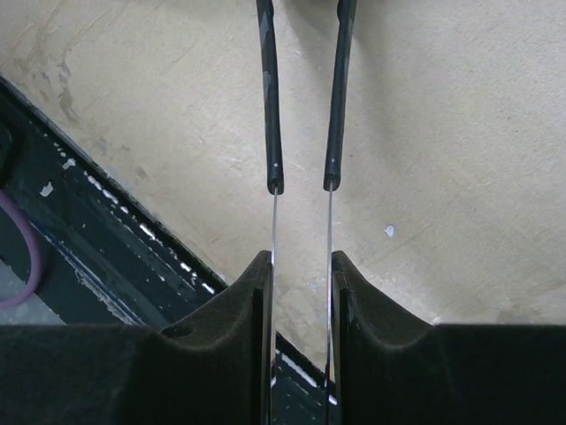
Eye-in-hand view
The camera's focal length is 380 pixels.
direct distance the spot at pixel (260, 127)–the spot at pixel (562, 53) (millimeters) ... 152
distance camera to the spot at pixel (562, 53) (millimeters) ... 165
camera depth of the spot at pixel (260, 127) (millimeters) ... 221
